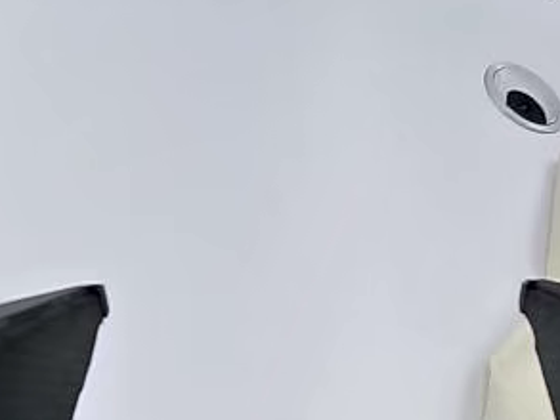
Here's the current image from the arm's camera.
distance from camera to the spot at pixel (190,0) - 335 millimeters
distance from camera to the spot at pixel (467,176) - 315 millimeters
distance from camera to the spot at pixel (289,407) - 205 millimeters
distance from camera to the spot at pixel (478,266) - 276 millimeters
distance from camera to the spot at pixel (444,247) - 277 millimeters
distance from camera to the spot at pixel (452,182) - 308 millimeters
